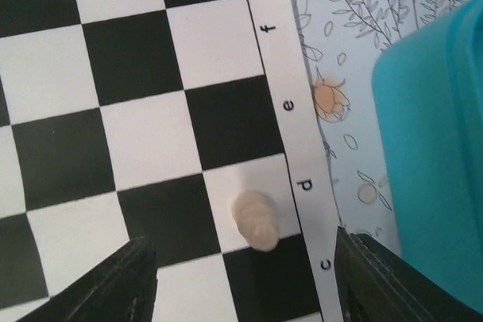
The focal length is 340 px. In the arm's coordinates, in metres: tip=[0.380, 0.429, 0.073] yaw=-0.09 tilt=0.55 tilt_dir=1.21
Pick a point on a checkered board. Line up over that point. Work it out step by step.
Checkered board: at (110, 103)
Where the gripper would land: (236, 225)
Gap right in the image ~ -0.054 m
Gap up in the image ~ 0.052 m
Image right, in the arm's axes = (cos(yaw), sin(yaw)) = (cos(-0.09), sin(-0.09)) = (0.996, -0.090)
Image up, in the arm's axes = (-sin(yaw), cos(yaw)) = (0.090, 0.996)
Move = gap right * image right + gap up * image up = -0.054 * (0.996, -0.090) + 0.052 * (0.090, 0.996) = (-0.049, 0.057) m
New position = tip + move = (0.380, 0.429) + (-0.049, 0.057) = (0.331, 0.486) m
Length of the move = sqrt((-0.049)**2 + 0.057**2) = 0.075 m
Lined up already (within 0.02 m)? 0.075 >= 0.02, so no
